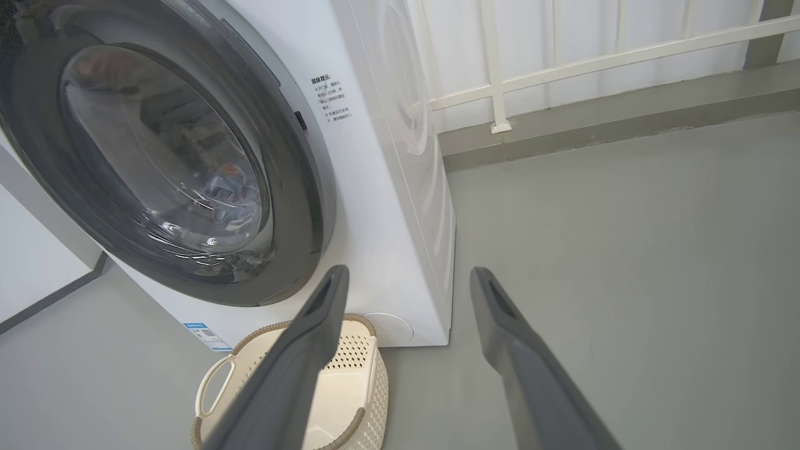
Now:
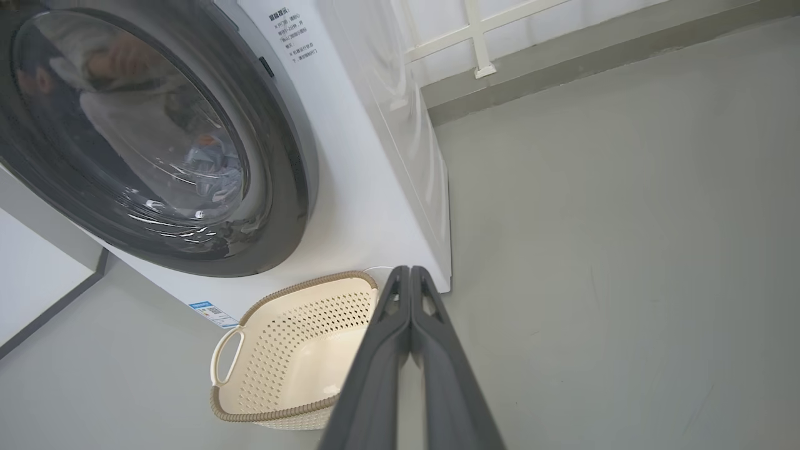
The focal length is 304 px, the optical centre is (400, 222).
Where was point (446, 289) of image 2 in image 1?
[444, 341]
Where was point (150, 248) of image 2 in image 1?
[158, 267]
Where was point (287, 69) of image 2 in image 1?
[321, 126]
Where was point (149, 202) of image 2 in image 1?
[165, 224]
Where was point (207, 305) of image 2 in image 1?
[202, 326]
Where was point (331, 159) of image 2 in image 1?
[349, 209]
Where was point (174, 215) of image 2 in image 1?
[187, 239]
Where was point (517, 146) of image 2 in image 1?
[526, 204]
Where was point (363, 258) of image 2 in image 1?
[365, 302]
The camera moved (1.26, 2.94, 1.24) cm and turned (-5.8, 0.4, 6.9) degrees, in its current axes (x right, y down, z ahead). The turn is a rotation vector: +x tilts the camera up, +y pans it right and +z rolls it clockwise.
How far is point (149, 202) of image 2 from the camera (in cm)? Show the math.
Match in image 1: (165, 224)
Lens distortion: too large to triangulate
Depth by eye ≈ 46.2 cm
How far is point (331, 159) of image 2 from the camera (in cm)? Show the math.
Match in image 1: (349, 209)
Lens distortion: small
Corrected for the turn = (349, 209) rotated by (5.8, -0.4, -6.9) degrees = (343, 184)
Parallax in y = 184 − 159 = 25 px
Pixels from centre = 184 − 222 = -38 px
Depth = (focal length × move down − pixels from centre × move ahead) ÷ parallax = (304 × 2.94 − (-38) × 1.24) ÷ 25 = (893.76 − (-47.12)) ÷ 25 = 940.88 ÷ 25 = 37.6 cm
